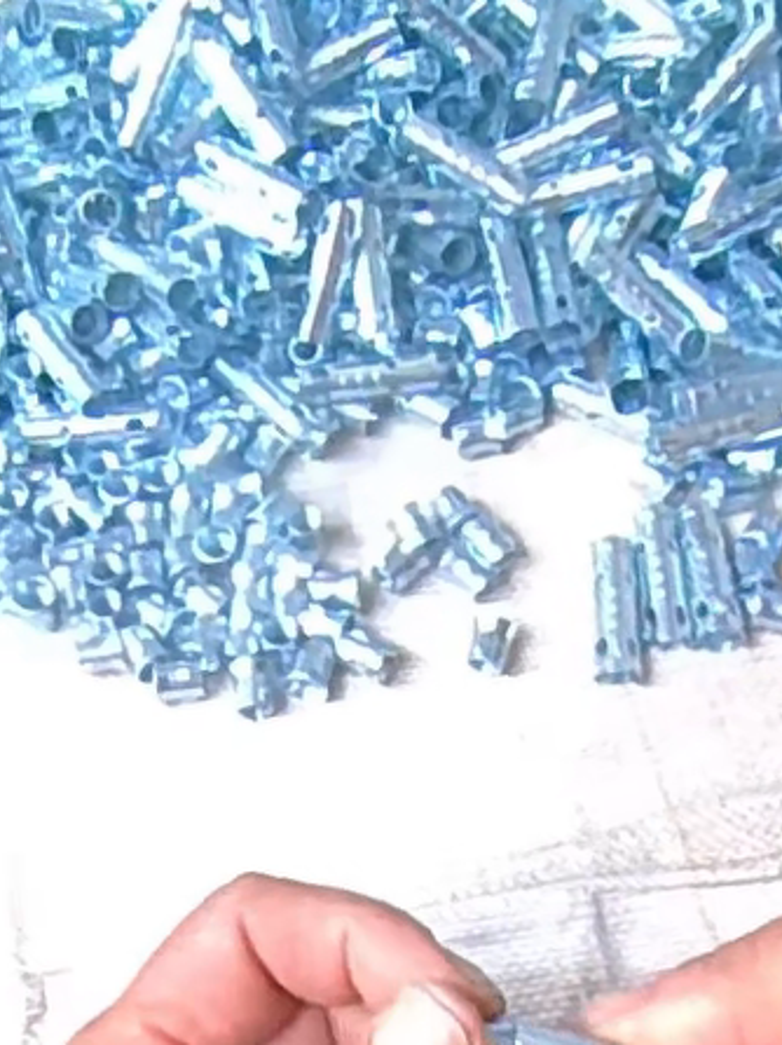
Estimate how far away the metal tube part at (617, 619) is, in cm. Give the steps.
Edge pixels: (619, 536), (621, 684)
Actual size ≈ 3.6 cm
Size in the image = sqrt((621 - 619)^2 + (684 - 536)^2) = 148 px
Focal length ≈ 1330 px
Depth = focal length * actual size / size in the image = 1330 * 3.6 / 148 = 32.4 cm
